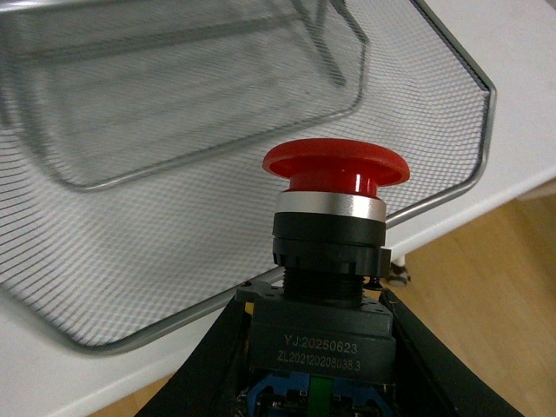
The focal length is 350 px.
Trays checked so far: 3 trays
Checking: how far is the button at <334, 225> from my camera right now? 7.9 cm from the camera.
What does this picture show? It shows a red mushroom-shaped push button on a black body in the foreground, with a silver wire mesh organizer on a white surface behind it.
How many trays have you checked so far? I have checked 3 trays so far.
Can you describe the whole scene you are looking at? A black device topped with a red push button with a silver collar stands out in the foreground, with pale lettering printed on its black body. Behind it, a silver mesh organizer sits on a white tabletop. Past the table's edge, a brownish-yellow floor is visible.
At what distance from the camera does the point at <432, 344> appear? It's roughly 7.4 cm from the lens.
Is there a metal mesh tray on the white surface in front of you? Yes, a silver metal mesh tray is resting on the white surface.
